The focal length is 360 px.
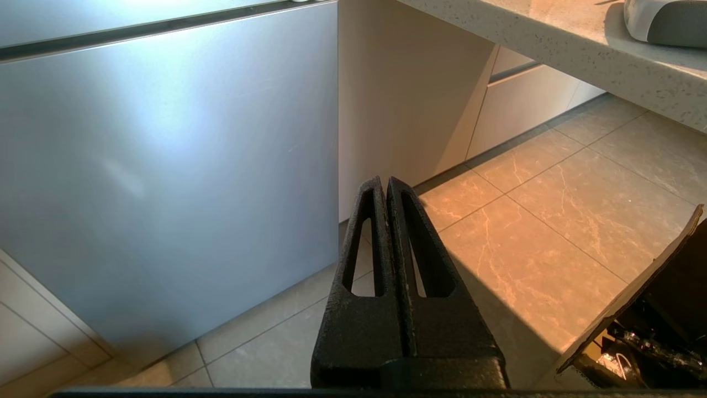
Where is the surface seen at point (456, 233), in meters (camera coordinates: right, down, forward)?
(0.344, 0.118, 1.212)

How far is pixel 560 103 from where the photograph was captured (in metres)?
1.49

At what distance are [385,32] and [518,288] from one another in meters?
0.81

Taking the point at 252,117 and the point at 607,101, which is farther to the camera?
the point at 607,101

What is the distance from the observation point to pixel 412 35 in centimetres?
82.4

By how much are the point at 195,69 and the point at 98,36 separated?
0.403 ft

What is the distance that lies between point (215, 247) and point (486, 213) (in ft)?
3.01

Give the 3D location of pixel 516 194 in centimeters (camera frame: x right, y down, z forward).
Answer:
(60.5, -1.5, 133.0)

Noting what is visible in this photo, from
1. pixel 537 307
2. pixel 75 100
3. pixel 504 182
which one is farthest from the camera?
pixel 504 182

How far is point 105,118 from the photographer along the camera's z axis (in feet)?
1.67

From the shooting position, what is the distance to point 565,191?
133.6cm

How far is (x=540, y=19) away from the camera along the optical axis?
41.3 cm

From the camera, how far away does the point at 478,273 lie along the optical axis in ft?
3.61

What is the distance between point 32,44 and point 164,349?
0.75 metres

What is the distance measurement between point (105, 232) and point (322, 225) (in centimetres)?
48.3

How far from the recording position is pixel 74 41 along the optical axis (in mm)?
449

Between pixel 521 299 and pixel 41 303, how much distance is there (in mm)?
1183

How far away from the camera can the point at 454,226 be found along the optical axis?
1.23m

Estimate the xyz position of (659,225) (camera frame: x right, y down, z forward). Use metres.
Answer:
(1.068, 0.095, 1.235)

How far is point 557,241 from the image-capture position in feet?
3.88

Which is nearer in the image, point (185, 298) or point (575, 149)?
point (185, 298)

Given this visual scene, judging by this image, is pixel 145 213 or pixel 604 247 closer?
pixel 145 213

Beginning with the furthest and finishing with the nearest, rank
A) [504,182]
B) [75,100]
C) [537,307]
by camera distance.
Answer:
[504,182] > [537,307] > [75,100]
